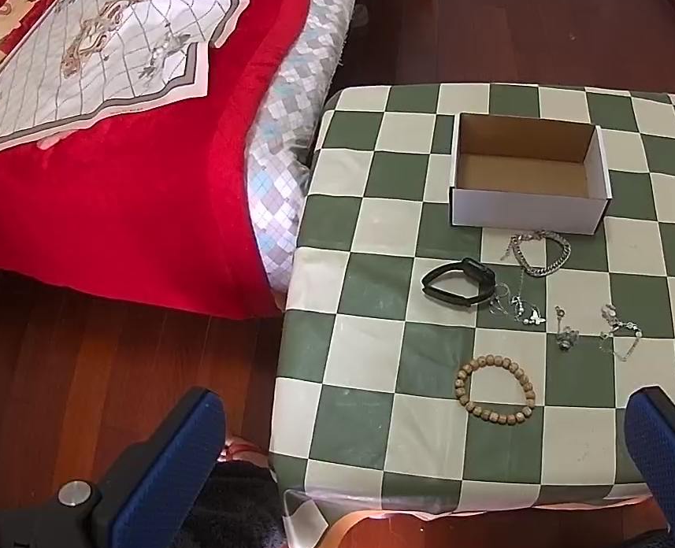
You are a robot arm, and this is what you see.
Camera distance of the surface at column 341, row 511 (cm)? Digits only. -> 47.1
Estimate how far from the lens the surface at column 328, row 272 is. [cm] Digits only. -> 54.6
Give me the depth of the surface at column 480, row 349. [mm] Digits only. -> 467
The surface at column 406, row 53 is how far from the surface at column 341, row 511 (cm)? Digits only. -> 134.1
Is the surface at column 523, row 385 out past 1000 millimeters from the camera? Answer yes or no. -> no
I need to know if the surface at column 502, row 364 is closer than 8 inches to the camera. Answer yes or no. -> no
